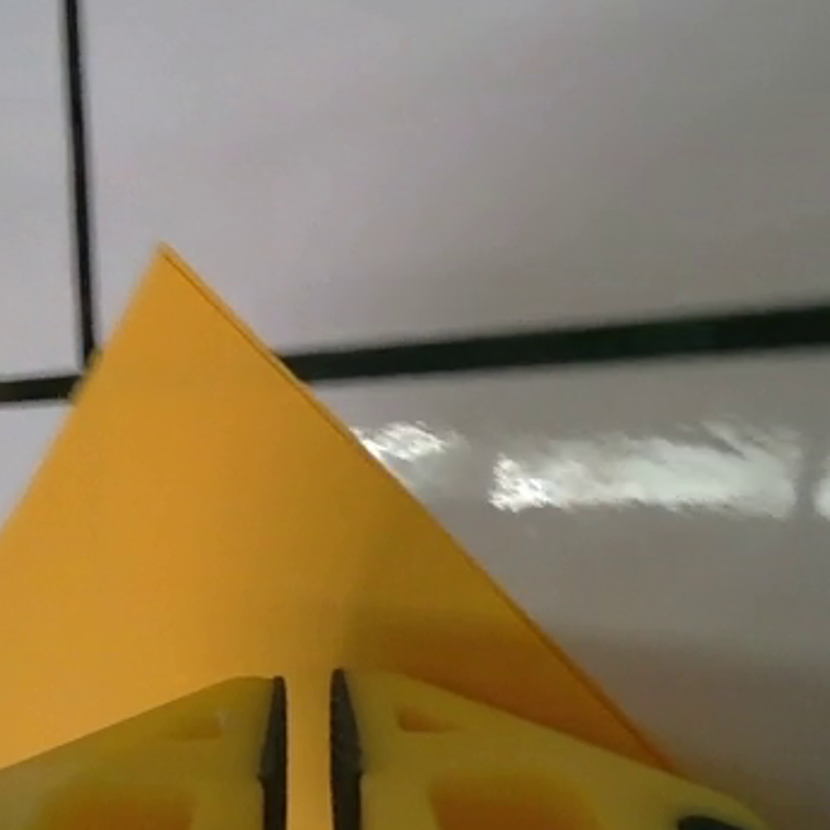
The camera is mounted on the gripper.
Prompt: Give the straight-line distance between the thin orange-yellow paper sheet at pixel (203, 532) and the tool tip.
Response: 2.7 cm

